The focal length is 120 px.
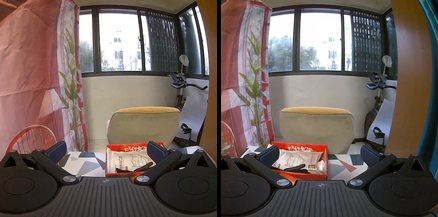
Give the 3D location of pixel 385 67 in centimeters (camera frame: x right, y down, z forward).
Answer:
(94.1, -68.7, 186.9)

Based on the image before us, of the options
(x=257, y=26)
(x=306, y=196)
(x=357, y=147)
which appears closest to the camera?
(x=306, y=196)

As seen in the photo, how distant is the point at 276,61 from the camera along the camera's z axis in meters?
1.834

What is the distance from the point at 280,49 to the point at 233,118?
1.592 meters

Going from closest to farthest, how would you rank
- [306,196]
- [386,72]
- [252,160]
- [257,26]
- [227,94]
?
1. [306,196]
2. [252,160]
3. [227,94]
4. [257,26]
5. [386,72]

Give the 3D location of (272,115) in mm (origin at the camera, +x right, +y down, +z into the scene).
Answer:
(-927, 99, 1887)

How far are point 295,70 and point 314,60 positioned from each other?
343mm

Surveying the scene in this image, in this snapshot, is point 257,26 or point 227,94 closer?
point 227,94

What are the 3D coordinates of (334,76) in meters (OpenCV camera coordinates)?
(0.081, -0.486, 1.870)

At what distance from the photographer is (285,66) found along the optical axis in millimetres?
1871

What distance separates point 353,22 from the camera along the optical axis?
1.800 m

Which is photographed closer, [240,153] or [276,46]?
[240,153]

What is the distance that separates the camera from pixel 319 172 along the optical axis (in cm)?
47.9

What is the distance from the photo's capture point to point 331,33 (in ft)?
5.936

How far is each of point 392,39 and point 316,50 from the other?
1.324m

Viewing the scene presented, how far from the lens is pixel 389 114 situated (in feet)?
4.512

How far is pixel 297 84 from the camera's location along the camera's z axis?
182.5 centimetres

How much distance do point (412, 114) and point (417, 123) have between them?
56 mm

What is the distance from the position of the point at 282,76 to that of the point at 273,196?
1.945 metres

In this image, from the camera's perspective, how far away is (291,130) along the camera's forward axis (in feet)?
2.272

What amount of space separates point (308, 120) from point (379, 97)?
121.5 centimetres

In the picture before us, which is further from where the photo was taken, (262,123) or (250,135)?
(262,123)

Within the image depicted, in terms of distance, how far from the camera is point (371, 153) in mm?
106
